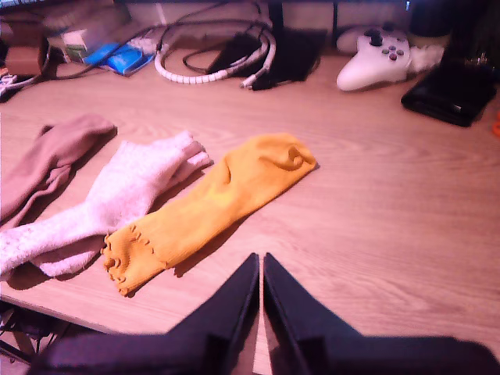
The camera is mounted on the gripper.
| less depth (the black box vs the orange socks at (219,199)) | orange socks |
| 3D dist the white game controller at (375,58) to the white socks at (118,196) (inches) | 16 |
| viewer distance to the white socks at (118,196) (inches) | 16 |
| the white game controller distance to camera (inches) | 20 |
